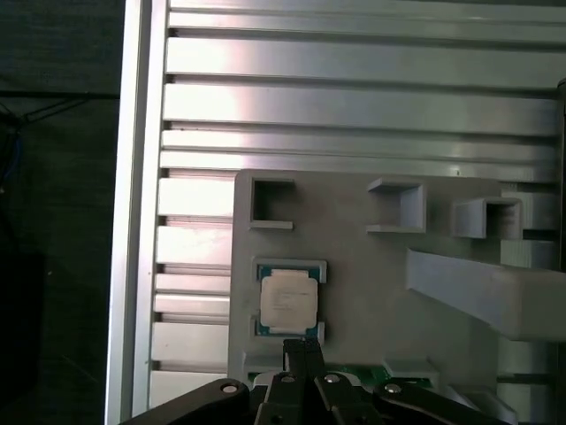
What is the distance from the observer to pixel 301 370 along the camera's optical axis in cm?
12.5

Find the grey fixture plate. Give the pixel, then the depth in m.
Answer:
(371, 293), 0.283 m

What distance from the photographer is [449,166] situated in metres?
0.292

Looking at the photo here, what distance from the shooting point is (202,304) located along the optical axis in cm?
29.0

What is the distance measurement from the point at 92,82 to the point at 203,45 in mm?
1059

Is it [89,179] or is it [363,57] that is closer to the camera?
[363,57]

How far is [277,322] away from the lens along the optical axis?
26.9 cm

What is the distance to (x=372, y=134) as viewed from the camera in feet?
0.964

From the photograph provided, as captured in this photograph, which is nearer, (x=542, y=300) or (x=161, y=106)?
(x=542, y=300)

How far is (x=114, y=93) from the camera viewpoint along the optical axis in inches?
44.87

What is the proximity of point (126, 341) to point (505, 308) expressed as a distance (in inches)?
10.77

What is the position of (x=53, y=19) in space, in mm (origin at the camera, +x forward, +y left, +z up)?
(1161, 762, 659)

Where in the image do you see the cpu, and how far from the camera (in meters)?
(289, 300), 0.268 meters

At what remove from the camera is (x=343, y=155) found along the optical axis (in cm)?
29.3

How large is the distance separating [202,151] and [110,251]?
3.203ft

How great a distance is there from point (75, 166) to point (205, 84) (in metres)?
1.041

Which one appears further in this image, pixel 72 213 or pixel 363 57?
pixel 72 213

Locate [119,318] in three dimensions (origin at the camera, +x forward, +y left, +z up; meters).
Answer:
(0.289, 0.134, -0.084)

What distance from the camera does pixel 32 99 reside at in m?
1.043
